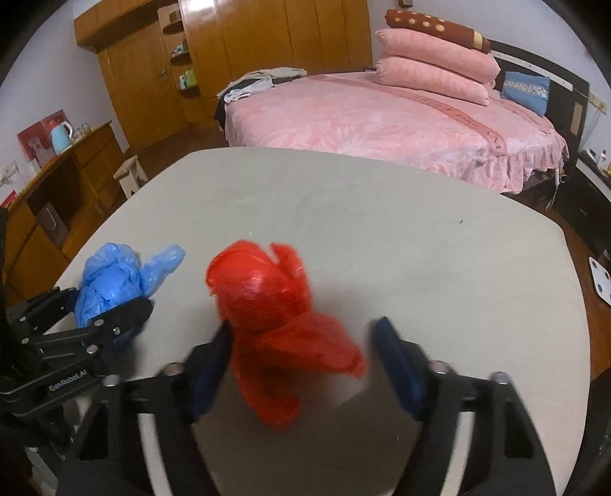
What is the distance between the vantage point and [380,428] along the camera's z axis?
85mm

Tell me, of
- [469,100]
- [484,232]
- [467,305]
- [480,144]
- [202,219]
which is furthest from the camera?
[469,100]

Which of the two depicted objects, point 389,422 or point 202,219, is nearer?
point 389,422

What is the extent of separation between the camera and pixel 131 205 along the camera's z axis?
0.864 feet

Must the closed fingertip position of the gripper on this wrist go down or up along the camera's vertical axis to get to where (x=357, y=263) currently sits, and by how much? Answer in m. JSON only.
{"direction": "up", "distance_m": 0.035}

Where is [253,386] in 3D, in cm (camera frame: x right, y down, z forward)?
(-2.5, 5.9, 9.6)

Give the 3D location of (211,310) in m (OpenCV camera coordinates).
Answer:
(-0.061, 0.032, 0.139)

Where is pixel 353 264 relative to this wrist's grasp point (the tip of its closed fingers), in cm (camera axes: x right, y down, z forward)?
(3.0, -3.4, 2.1)

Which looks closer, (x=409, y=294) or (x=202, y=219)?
(x=409, y=294)

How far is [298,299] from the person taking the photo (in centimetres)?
10.0

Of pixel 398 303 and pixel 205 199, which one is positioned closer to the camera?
pixel 398 303

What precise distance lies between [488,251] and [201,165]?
0.36 m

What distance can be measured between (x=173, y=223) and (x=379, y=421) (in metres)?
0.24

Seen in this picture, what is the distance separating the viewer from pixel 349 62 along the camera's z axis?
2.27 metres

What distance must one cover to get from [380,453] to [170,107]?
3.62 m

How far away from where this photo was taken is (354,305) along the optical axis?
0.13 metres

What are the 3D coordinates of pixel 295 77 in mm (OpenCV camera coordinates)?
(-73, -1289, 1281)

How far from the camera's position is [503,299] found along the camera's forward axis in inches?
4.50

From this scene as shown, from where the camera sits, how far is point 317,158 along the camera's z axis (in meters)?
0.25

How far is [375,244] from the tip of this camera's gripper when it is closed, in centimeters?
7.3

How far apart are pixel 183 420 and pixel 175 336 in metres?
0.10

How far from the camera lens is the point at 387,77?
840 mm

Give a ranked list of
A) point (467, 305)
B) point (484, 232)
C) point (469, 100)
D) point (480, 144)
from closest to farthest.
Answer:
point (467, 305) → point (484, 232) → point (480, 144) → point (469, 100)

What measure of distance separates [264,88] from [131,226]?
1250 mm

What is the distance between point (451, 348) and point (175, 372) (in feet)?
0.43

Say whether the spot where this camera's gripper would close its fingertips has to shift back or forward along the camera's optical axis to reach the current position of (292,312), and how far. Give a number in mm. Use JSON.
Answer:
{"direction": "back", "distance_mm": 32}

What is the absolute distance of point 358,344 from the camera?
11.6 centimetres
